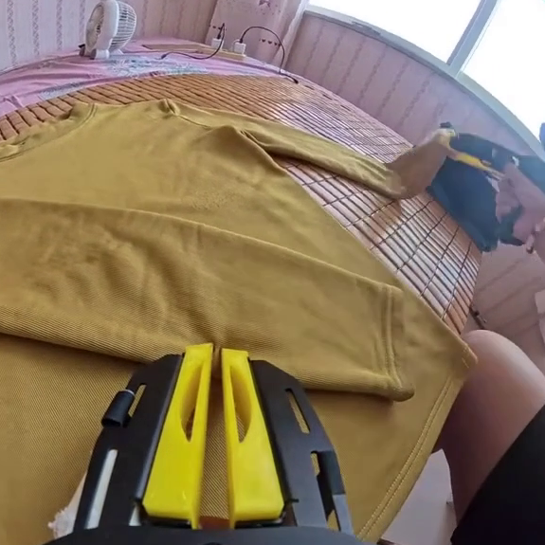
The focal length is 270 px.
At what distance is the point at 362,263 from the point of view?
12.44 inches

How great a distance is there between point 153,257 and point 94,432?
0.498ft

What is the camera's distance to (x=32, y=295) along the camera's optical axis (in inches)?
6.31

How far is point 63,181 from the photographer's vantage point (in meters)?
0.253

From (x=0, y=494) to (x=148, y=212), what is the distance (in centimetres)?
27.4

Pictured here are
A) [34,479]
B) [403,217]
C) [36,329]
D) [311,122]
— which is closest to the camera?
[34,479]

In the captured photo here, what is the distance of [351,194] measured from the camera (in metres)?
0.434

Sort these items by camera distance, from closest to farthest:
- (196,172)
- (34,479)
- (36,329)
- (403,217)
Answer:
(34,479), (36,329), (196,172), (403,217)

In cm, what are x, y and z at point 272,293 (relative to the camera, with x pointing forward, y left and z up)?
(23.9, 0.0, -1.8)

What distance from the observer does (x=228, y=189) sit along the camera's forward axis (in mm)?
314

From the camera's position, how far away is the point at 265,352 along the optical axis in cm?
20.0

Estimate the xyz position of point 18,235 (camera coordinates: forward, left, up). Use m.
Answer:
(0.190, 0.243, 0.057)

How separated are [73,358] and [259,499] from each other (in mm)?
167

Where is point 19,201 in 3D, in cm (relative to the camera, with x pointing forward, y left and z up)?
(21.6, 27.5, 10.6)

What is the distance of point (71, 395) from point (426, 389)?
1.042 feet

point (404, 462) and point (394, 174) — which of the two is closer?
point (404, 462)

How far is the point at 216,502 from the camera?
121mm

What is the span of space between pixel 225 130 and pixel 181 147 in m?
0.071

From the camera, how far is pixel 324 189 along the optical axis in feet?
1.341

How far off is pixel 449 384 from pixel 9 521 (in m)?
0.415

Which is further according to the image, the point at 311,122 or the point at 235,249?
the point at 311,122

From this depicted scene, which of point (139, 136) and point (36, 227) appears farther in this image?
point (139, 136)

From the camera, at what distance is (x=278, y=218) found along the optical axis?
307mm
